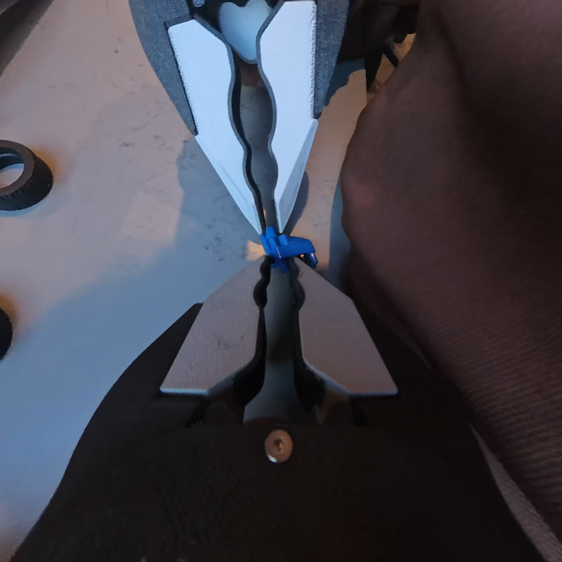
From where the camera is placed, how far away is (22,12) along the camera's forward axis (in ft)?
0.629

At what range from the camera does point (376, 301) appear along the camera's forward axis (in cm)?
12.2

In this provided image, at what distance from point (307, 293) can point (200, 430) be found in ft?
0.207

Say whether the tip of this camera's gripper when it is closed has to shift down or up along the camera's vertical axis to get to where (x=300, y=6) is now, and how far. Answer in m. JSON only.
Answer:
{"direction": "up", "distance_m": 0.099}

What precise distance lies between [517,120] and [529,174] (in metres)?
0.018

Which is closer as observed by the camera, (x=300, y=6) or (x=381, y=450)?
(x=381, y=450)

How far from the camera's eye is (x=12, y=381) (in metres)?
0.127

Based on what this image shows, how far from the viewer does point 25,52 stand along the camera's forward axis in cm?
18.2

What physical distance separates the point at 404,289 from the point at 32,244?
0.695ft

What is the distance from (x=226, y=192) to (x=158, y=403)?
14.6 cm

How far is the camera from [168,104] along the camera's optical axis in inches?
7.28

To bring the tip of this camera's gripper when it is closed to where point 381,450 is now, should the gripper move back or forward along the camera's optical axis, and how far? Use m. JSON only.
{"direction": "back", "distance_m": 0.103}

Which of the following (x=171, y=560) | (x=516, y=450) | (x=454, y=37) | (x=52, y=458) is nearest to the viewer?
(x=171, y=560)

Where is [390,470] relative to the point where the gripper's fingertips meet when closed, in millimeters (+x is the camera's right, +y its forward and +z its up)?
(22, -106, -52)

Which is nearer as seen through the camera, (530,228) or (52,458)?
(530,228)

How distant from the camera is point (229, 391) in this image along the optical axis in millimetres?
66

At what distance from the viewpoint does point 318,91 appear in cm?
11.1

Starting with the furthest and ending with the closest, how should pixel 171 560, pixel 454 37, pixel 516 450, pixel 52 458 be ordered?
pixel 52 458
pixel 454 37
pixel 516 450
pixel 171 560

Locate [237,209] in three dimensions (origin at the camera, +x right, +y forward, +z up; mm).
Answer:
(-31, 168, 51)

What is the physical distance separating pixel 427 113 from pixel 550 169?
2.31 inches

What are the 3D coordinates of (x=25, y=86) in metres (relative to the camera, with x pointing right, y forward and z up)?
(-0.189, 0.174, 0.144)

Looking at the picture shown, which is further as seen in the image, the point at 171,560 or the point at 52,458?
the point at 52,458

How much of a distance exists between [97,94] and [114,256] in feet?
0.443

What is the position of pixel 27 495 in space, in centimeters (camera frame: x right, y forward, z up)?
(-12.4, 11.6, -10.5)

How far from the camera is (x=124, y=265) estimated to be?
15.0 cm

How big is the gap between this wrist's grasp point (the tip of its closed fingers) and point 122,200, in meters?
0.115

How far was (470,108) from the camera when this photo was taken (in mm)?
86
